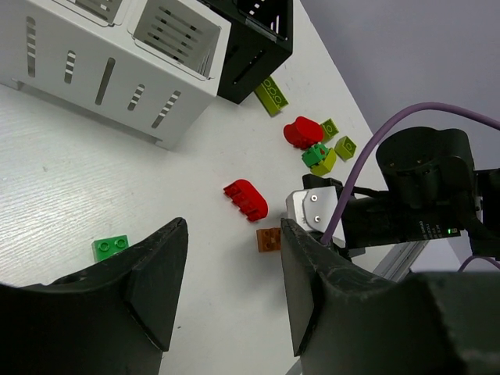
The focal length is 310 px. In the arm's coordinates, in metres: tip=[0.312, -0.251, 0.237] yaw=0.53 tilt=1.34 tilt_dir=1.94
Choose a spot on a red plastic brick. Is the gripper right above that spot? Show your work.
Red plastic brick: at (252, 205)
Going straight down, the gripper lands at: (121, 276)
Error right in the picture ≈ 0.144 m
Error up in the picture ≈ 0.099 m
Picture right, in the arm's axes = (cos(yaw), sin(yaw)) = (cos(0.53), sin(0.53)) = (0.863, 0.506)
Picture up, in the arm's axes = (-sin(yaw), cos(yaw)) = (-0.506, 0.863)
Move = error right · picture right + error up · picture up = 0.144 · (0.863, 0.506) + 0.099 · (-0.506, 0.863) = (0.074, 0.158) m
Target = tip + move = (0.312, -0.251) + (0.074, 0.158) = (0.386, -0.093) m
Length of the move = √(0.074² + 0.158²) = 0.174 m
Lined up (within 0.02 m)? 0.174 ≥ 0.02, so no
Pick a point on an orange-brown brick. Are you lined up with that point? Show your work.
Orange-brown brick: at (268, 237)
Going straight down, the gripper lands at: (121, 276)
Error right in the picture ≈ 0.183 m
Error up in the picture ≈ 0.065 m
Picture right, in the arm's axes = (cos(yaw), sin(yaw)) = (cos(0.53), sin(0.53)) = (0.863, 0.506)
Picture up, in the arm's axes = (-sin(yaw), cos(yaw)) = (-0.506, 0.863)
Move = error right · picture right + error up · picture up = 0.183 · (0.863, 0.506) + 0.065 · (-0.506, 0.863) = (0.125, 0.149) m
Target = tip + move = (0.312, -0.251) + (0.125, 0.149) = (0.437, -0.102) m
Length of the move = √(0.125² + 0.149²) = 0.194 m
Lined up (within 0.02 m)? 0.194 ≥ 0.02, so no
